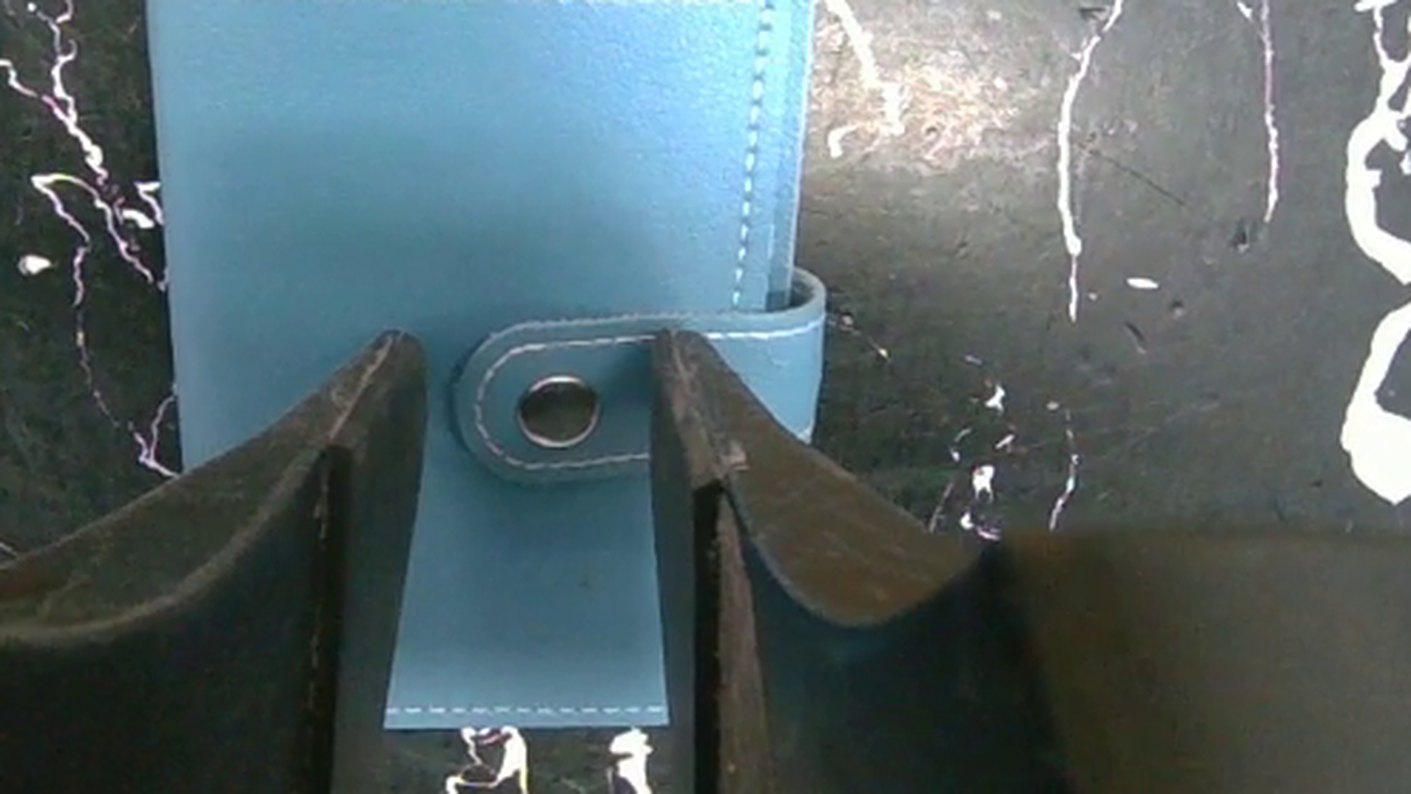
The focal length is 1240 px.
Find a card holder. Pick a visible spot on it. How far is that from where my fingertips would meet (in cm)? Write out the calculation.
Where the fingertips would meet: at (528, 361), depth ~ 14.9 cm
Card holder: at (479, 129), depth ~ 14.0 cm
Ahead = object depth - fingertip depth = 14.0 - 14.9 = -0.9 cm
Right of the fingertips ~ -0.5 cm
Down from the fingertips ~ -2.7 cm
Straight-line distance = sqrt(ahead**2 + right**2 + down**2) = sqrt((-0.9)**2 + (-0.5)**2 + (-2.7)**2) = 2.9 cm
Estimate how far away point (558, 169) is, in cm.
14.2
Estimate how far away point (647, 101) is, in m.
0.140
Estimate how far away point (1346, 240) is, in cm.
17.2
